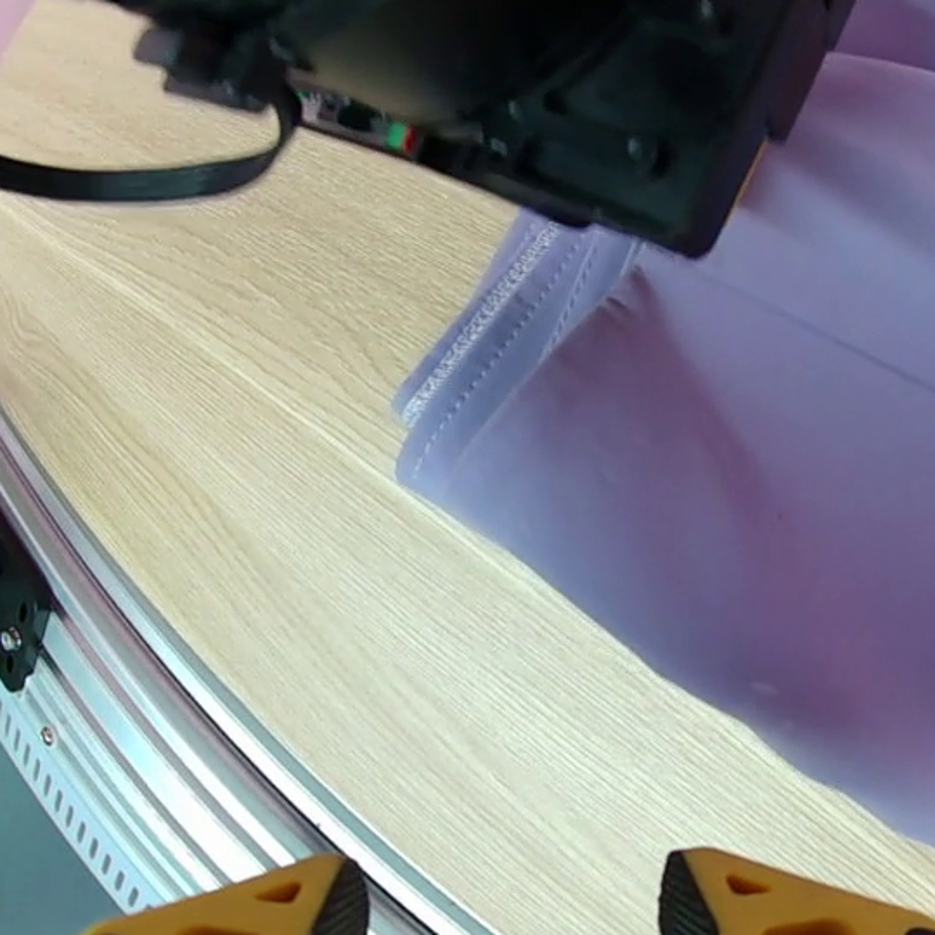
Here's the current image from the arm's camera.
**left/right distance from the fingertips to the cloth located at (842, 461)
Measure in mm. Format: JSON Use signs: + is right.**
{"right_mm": 87}

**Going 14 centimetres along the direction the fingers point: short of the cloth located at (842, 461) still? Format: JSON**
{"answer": false}

